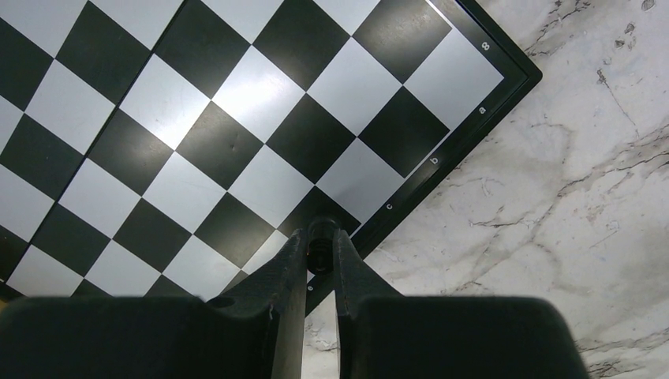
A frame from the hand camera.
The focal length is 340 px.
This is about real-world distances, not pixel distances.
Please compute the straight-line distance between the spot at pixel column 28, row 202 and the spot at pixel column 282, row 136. 5.4 in
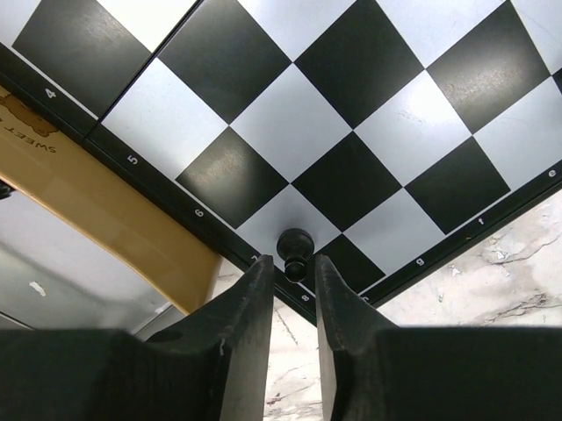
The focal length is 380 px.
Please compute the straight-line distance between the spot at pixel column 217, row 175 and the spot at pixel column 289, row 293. 2.6 in
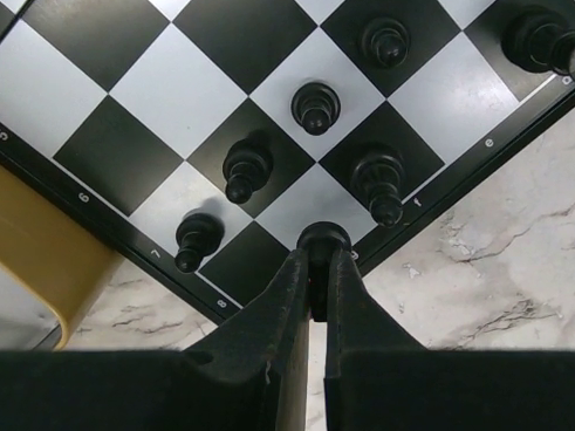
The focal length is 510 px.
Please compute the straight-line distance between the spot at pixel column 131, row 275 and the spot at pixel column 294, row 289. 5.0 in
